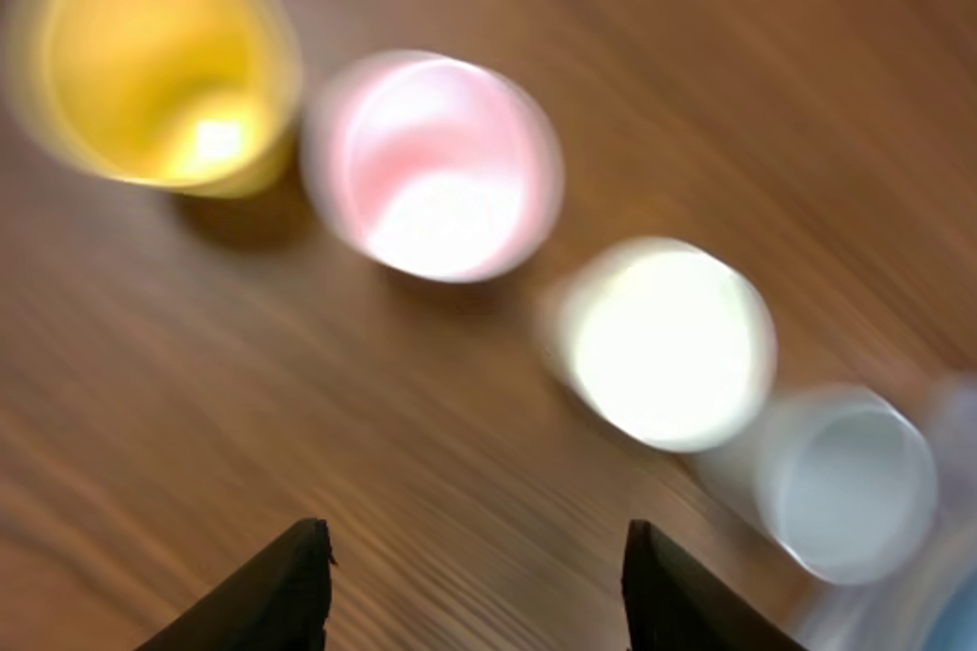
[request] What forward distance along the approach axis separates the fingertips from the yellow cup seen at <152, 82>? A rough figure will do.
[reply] About 21 cm, forward only.
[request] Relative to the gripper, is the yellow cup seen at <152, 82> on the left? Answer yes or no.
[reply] Yes
